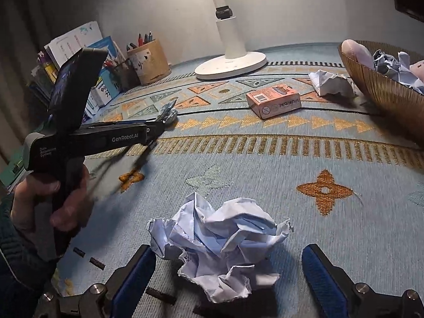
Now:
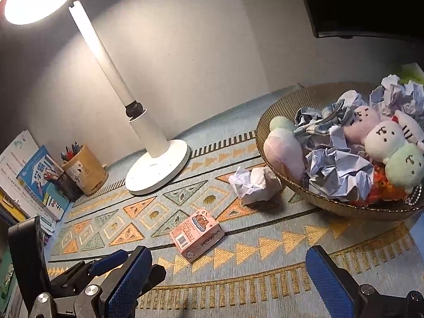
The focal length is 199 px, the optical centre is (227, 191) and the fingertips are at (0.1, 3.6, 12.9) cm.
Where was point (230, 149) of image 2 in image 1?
[306, 67]
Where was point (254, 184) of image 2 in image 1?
[333, 76]
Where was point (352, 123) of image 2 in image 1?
[419, 66]
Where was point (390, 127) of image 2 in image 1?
out of view
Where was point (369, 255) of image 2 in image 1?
out of view
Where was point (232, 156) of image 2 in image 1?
[308, 70]
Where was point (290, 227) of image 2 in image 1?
[361, 118]
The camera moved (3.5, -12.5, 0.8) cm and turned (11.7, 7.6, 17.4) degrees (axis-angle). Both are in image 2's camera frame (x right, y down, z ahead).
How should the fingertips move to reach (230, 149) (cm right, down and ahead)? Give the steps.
Match in image 1: (306, 67)
Lens distortion: too large to triangulate
Estimated depth ≈ 35.7 cm
Right of the camera ≈ 0.5 cm
Down from the camera ≈ -7.7 cm
From the fingertips = (right, down, depth) - fingertips = (0.5, -7.7, 35.7) - (0.1, 3.6, 12.9) = (0.4, -11.3, 22.8) cm
Between the fingers? no
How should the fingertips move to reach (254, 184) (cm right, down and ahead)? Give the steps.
Match in image 1: (333, 76)
Lens distortion: too large to triangulate
Estimated depth ≈ 22.2 cm
Right of the camera = (x - centre x) * depth / focal length = (254 - 227) * 22.2 / 199 = 3.0 cm
Down from the camera = (y - centre y) * depth / focal length = (184 - 191) * 22.2 / 199 = -0.8 cm
From the fingertips = (right, down, depth) - fingertips = (3.0, -0.8, 22.2) - (0.1, 3.6, 12.9) = (2.9, -4.4, 9.3) cm
Between the fingers? no
